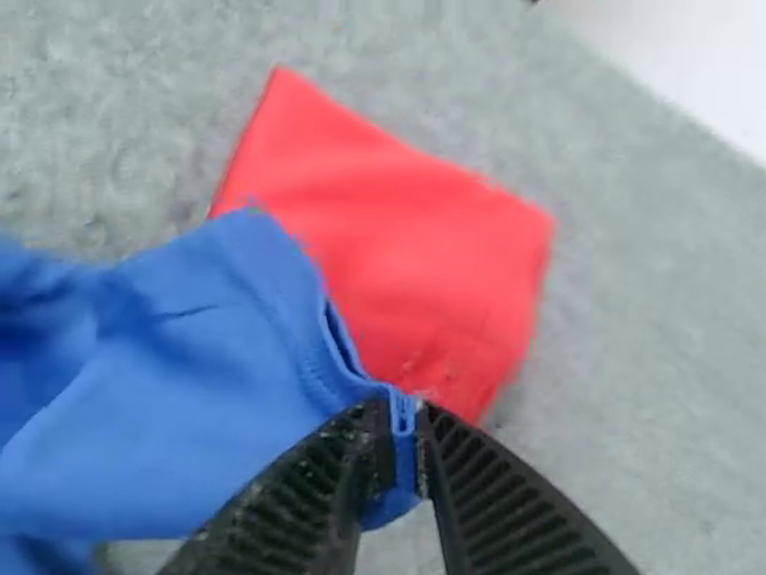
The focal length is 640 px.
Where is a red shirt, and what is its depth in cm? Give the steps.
Position in the image: (410, 269)
Opposite edges: (229, 166), (531, 333)
Size in pixels = √((531 − 229)² + (333 − 166)²) = 345 px
Actual size ≈ 15.8 cm
Distance from the camera = focal length × actual size / size in pixels = 640 × 15.8 / 345 = 29.3 cm
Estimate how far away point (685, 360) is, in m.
0.430
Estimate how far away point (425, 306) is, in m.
0.293
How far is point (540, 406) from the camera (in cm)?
36.0
